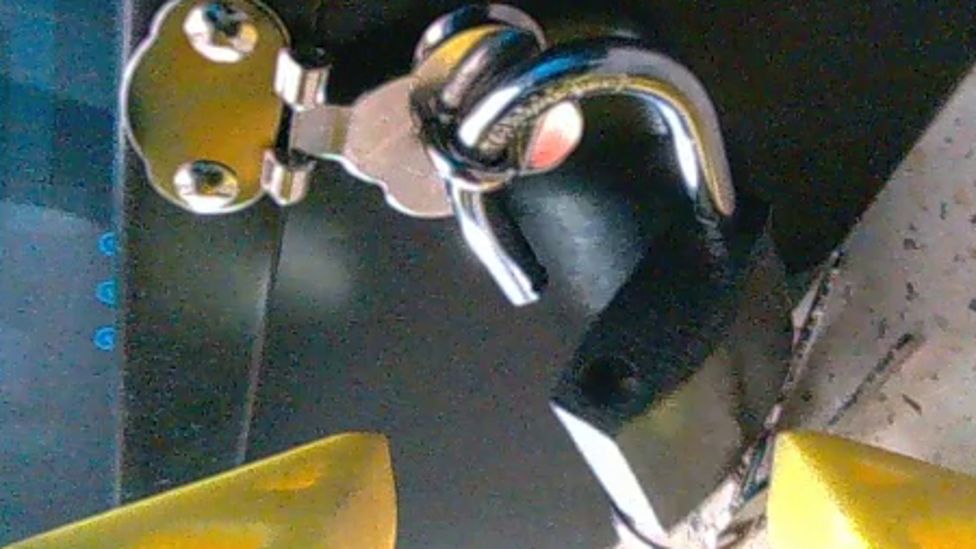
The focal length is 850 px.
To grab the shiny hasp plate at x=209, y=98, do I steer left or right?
I'm going with left.
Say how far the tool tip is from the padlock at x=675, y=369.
17 millimetres in a straight line.
